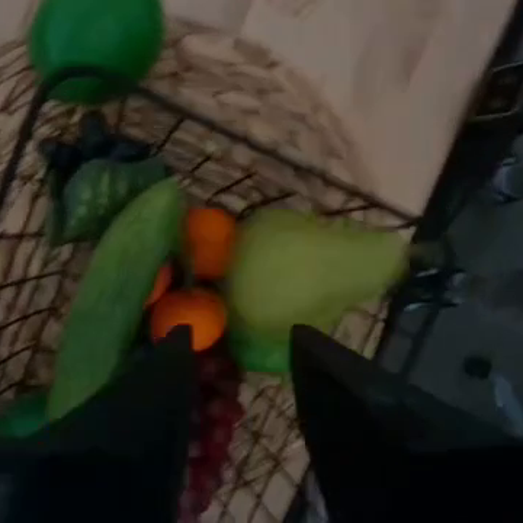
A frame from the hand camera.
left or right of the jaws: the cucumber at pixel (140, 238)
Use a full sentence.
Measured against the claw, the cucumber at pixel (140, 238) lies left.
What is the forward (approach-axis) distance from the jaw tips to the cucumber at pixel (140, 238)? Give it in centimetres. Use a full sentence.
For the fingertips to be even with the cucumber at pixel (140, 238), the arm must advance 10.5 centimetres.
